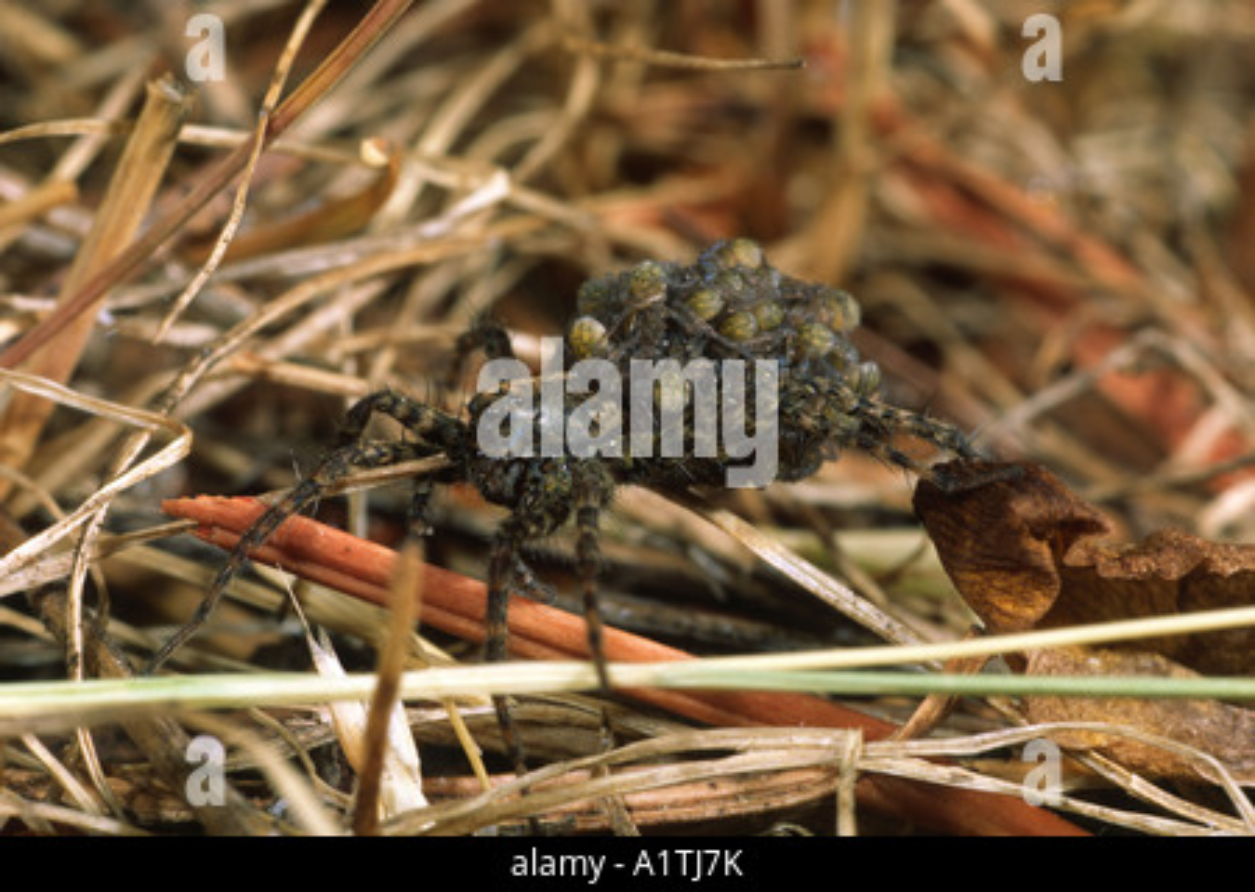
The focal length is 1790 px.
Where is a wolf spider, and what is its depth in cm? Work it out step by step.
Pixel: (589, 486)
Endpoints: (154, 659), (857, 319)
Span in the image = √((857 − 154)² + (659 − 319)²) = 781 px
Real span ≈ 1.5 cm
Depth = focal length × real span ÷ span in the image = 1790 × 1.5 ÷ 781 = 3.4 cm
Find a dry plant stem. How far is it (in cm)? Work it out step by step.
Pixel: (573, 639)
Endpoints: (163, 505), (1075, 832)
Span in the image = √((1075 − 163)² + (832 − 505)²) = 969 px
Real span ≈ 1.7 cm
Depth = focal length × real span ÷ span in the image = 1790 × 1.7 ÷ 969 = 3.1 cm
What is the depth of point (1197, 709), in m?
0.030
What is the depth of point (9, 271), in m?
0.040
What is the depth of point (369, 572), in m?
0.031
